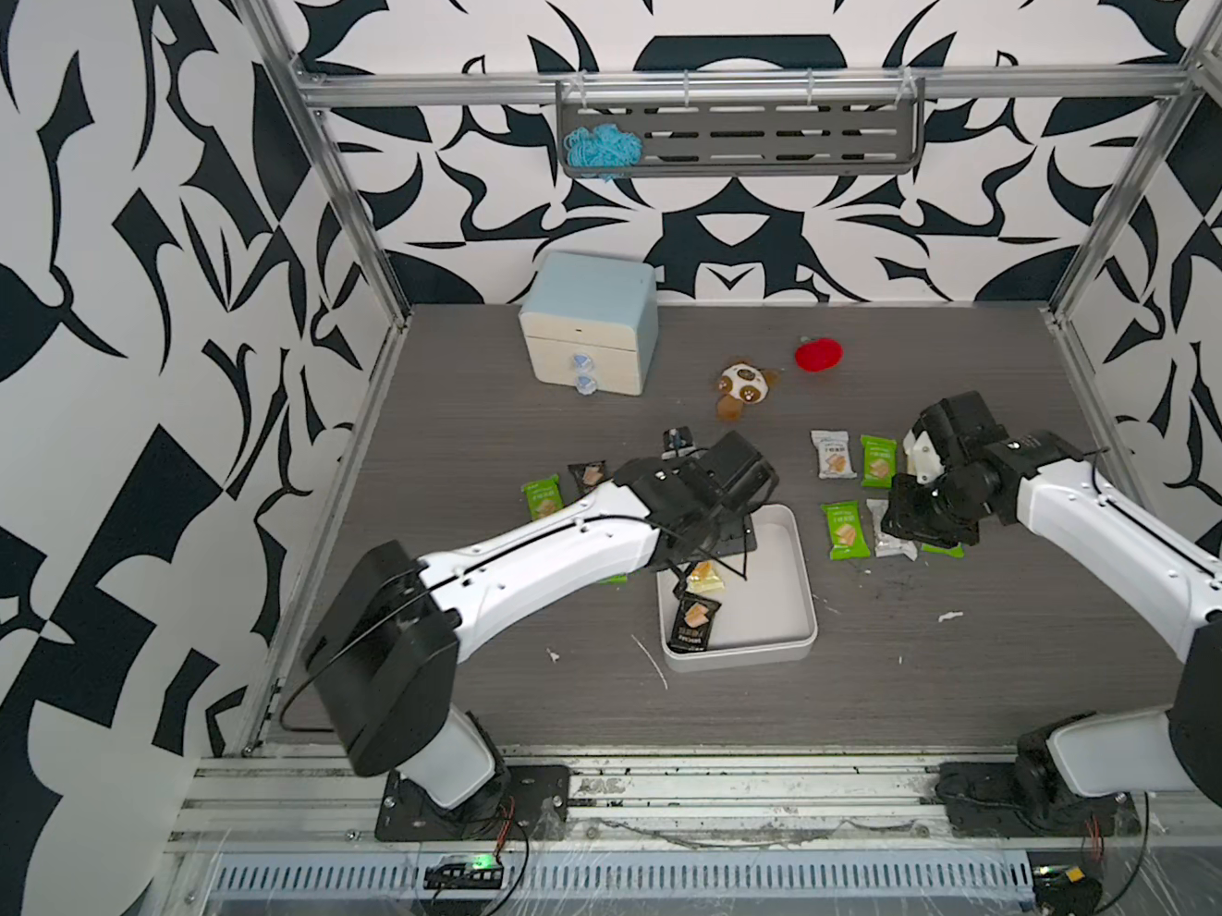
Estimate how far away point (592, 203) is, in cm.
111.5
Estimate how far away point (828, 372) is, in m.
1.134
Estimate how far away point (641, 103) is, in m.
0.958
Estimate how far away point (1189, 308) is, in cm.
96.1
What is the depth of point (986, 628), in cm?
87.6
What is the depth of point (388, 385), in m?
1.135
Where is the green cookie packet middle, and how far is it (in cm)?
(843, 519), 95.5 cm
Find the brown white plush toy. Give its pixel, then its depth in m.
(742, 383), 1.082 m
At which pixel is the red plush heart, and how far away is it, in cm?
(822, 355), 114.0 cm
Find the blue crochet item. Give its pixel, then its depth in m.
(606, 149), 0.925 m
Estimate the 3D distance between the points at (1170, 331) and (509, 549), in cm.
96.5
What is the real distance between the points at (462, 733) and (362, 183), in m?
0.829
